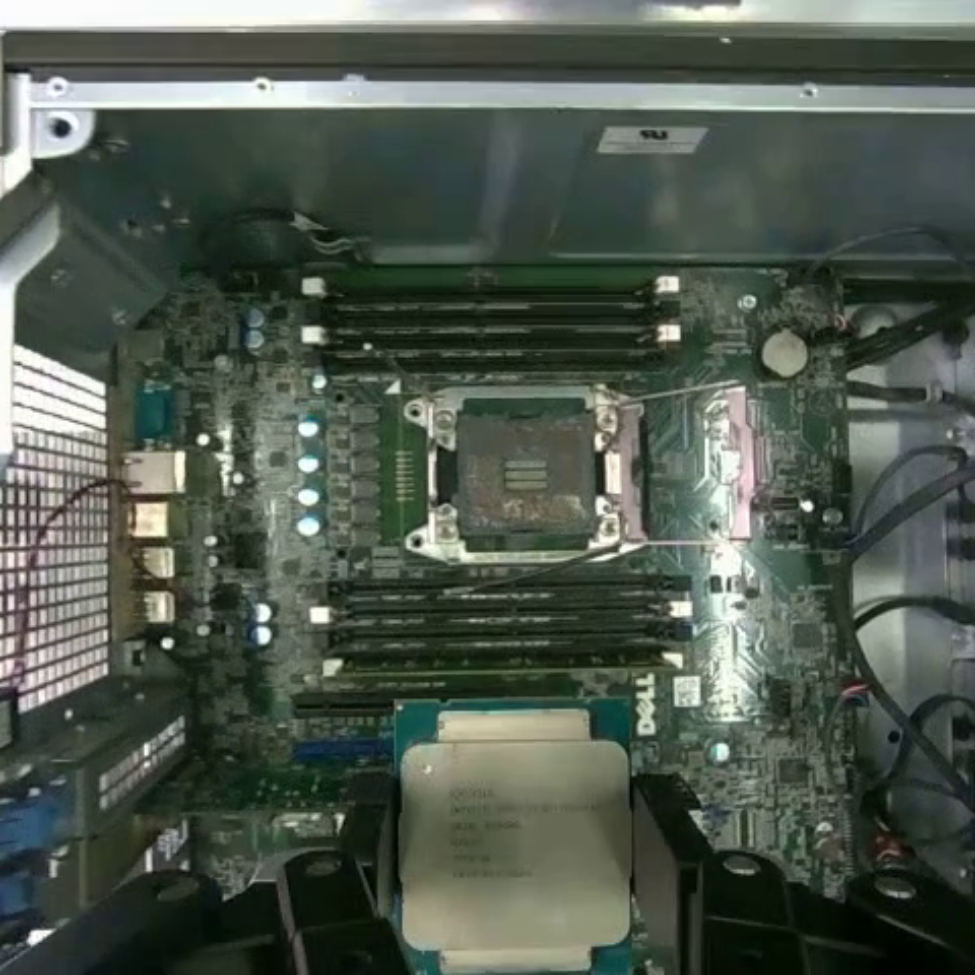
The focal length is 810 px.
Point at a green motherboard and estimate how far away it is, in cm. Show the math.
Pixel: (476, 482)
Endpoints: (137, 579), (825, 579)
Size in pixels = 825 - 137 = 688 px
True size ~ 29.3 cm
Distance from the camera = focal length * true size / size in pixels = 810 * 29.3 / 688 = 34.5 cm
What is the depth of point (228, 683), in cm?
34.1
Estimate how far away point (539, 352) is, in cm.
34.9
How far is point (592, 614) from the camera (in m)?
0.345
